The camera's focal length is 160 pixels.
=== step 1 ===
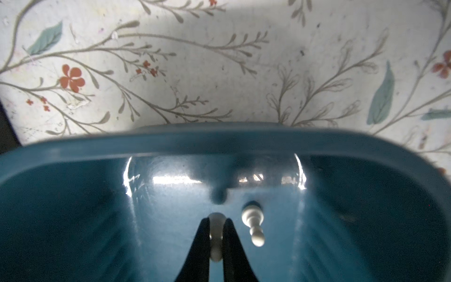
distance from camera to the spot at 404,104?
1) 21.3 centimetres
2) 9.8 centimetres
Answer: 2)
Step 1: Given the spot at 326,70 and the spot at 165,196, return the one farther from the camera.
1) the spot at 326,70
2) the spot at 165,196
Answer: 2)
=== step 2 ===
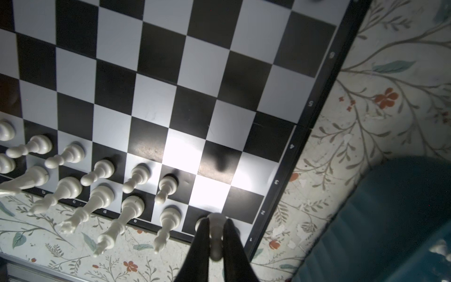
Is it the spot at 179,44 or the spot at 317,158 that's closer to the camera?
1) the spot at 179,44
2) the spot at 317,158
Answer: 1)
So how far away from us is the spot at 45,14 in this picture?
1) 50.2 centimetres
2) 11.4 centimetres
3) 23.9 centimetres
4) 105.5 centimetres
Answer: 2)
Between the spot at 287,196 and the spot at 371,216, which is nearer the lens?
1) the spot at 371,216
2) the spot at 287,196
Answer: 1)
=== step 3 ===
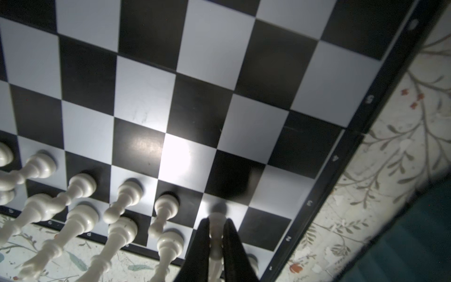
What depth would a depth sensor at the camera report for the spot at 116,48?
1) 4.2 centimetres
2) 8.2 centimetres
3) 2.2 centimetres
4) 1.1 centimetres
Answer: 2)
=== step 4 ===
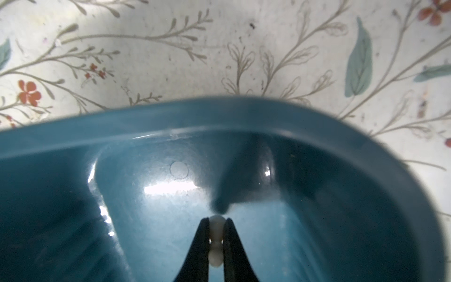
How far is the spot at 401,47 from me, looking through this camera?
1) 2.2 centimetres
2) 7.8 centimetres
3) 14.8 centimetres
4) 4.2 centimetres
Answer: 2)
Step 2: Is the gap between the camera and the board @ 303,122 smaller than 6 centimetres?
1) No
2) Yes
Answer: 1)
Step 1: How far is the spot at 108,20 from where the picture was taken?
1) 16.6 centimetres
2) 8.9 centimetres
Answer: 2)
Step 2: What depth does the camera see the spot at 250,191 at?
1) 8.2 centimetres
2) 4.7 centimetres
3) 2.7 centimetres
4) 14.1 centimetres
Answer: 4)
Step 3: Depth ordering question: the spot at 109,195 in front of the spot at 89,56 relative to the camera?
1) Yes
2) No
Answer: 2)
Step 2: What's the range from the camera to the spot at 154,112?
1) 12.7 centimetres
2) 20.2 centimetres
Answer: 1)
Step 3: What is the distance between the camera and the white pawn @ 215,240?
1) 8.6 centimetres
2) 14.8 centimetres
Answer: 1)
